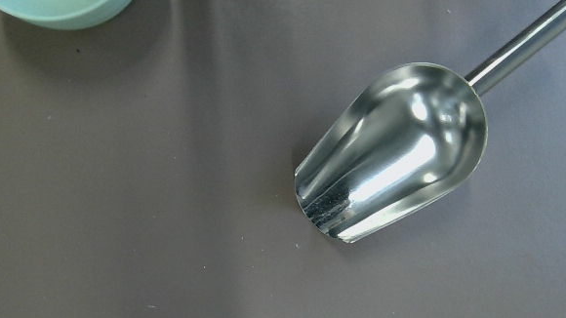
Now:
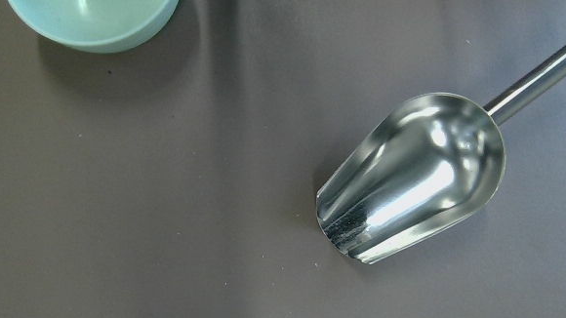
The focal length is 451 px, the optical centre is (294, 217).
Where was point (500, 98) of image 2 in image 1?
[481, 67]
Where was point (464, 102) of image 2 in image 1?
[445, 73]
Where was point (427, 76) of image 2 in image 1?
[408, 48]
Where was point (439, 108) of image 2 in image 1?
[419, 80]
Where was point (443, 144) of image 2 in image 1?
[424, 118]
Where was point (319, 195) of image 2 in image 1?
[297, 173]
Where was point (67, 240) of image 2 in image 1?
[39, 226]
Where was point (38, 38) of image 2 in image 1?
[2, 17]
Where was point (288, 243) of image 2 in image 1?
[267, 224]
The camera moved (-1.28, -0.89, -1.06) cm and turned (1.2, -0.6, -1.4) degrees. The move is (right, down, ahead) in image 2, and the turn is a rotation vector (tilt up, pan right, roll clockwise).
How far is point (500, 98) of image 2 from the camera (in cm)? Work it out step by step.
In image 1: (481, 67)
Lens distortion: small
Without the rotation = (481, 67) rotated by (-1.2, 0.6, 1.4) degrees = (489, 81)
Parallax in y = 81 − 98 = -17 px
Pixels from centre = 81 − 217 = -136 px
Depth = (focal length × move down − pixels from centre × move ahead) ÷ parallax = (451 × (-0.89) − (-136) × (-1.06)) ÷ (-17) = (-401.39 − 144.16) ÷ (-17) = -545.55 ÷ (-17) = 32.1 cm
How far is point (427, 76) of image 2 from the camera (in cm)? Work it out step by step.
In image 1: (408, 48)
Lens distortion: small
Without the rotation = (408, 48) rotated by (-1.2, 0.6, 1.4) degrees = (416, 61)
Parallax in y = 61 − 76 = -15 px
Pixels from centre = 61 − 217 = -156 px
Depth = (focal length × move down − pixels from centre × move ahead) ÷ parallax = (451 × (-0.89) − (-156) × (-1.06)) ÷ (-15) = (-401.39 − 165.36) ÷ (-15) = -566.75 ÷ (-15) = 37.8 cm
